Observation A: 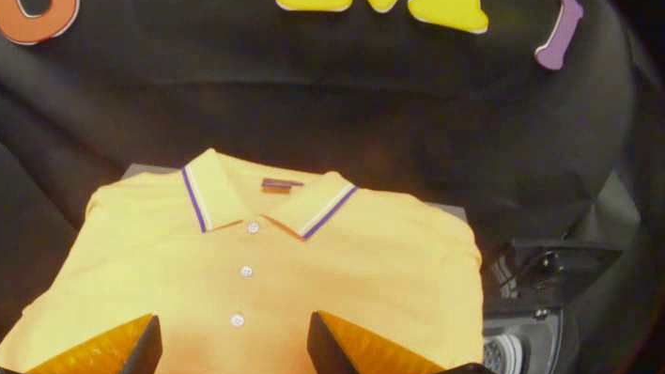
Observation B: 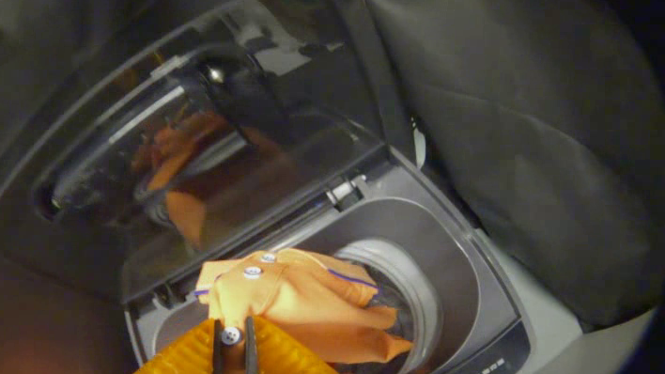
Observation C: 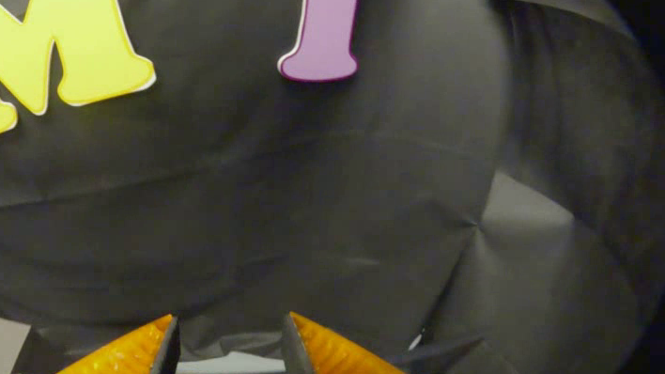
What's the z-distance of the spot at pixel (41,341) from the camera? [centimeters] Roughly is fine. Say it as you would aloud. Fourteen centimetres.
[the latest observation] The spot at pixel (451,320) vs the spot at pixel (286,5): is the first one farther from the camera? Yep.
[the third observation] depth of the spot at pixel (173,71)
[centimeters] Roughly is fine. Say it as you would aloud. Thirty-three centimetres.
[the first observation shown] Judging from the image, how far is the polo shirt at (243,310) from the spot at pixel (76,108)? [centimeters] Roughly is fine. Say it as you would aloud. Seventy centimetres.
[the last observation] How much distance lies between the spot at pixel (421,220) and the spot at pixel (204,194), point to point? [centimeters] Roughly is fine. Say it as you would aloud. Forty-three centimetres.
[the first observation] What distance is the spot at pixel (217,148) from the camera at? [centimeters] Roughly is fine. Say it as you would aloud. Sixty-six centimetres.
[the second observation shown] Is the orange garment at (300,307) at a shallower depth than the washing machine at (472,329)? Yep.
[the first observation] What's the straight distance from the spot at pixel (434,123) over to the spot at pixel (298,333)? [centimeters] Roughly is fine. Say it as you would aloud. Fifty-eight centimetres.
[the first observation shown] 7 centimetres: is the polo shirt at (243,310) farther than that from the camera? Yep.
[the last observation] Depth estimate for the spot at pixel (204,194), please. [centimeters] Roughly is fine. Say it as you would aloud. Forty-six centimetres.
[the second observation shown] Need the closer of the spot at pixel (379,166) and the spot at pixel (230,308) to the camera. The spot at pixel (230,308).
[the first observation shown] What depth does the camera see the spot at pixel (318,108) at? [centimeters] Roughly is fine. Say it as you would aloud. Fifty-nine centimetres.
